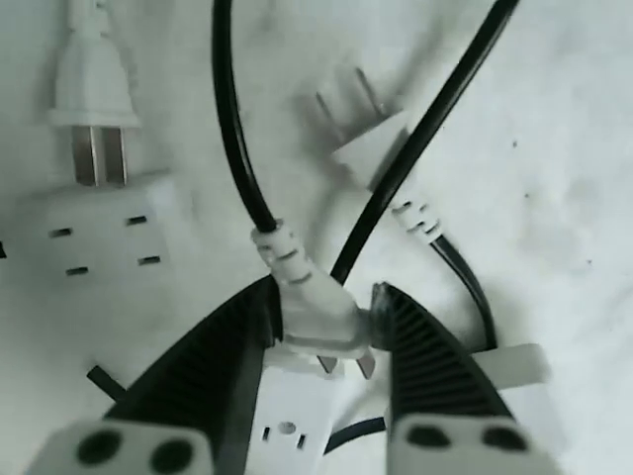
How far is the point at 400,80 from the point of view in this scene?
0.390 feet

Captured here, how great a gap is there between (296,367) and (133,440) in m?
0.07

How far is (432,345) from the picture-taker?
0.340ft

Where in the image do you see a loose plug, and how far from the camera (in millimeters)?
(371, 143), 114 millimeters

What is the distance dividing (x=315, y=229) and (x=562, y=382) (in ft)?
0.34

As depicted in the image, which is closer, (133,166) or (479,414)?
(479,414)

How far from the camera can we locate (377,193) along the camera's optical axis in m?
0.12

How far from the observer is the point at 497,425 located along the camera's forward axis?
77 millimetres

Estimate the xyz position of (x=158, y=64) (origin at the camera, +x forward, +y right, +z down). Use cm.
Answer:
(11.8, -4.4, -4.6)

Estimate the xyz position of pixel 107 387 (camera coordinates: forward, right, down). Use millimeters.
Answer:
(157, -76, 52)

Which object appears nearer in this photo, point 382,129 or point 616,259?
point 382,129

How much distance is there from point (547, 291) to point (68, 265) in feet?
0.47

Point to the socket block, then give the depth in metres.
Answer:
(288,421), 0.140 metres

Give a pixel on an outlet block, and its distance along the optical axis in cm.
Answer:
(100,237), 12.1 cm

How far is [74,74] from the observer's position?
0.349 ft

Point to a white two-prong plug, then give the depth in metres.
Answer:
[315,326], 0.123 metres

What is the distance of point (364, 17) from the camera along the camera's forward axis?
0.371ft

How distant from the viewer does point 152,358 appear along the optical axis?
155mm

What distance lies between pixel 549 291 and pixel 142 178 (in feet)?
0.42

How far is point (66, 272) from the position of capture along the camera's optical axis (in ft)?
0.41

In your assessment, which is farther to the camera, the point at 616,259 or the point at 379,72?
the point at 616,259
